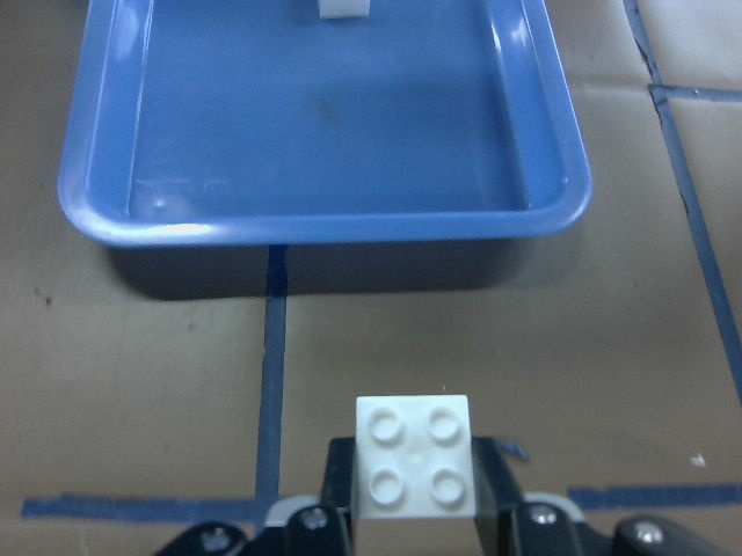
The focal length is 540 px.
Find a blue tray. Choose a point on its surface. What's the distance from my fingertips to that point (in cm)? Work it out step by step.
Where the fingertips would meet: at (414, 475), depth ≈ 16.0 cm
Blue tray: at (244, 122), depth ≈ 31.3 cm
Ahead = object depth − fingertip depth = 31.3 − 16.0 = 15.3 cm
Right of the fingertips ≈ -8.9 cm
Down from the fingertips ≈ -14.9 cm
Straight-line distance = √(ahead² + right² + down²) = √(15.3² + (-8.9)² + (-14.9)²) = 23.1 cm
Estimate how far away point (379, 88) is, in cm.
33.1
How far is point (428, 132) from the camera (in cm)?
32.0
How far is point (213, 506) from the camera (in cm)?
23.1
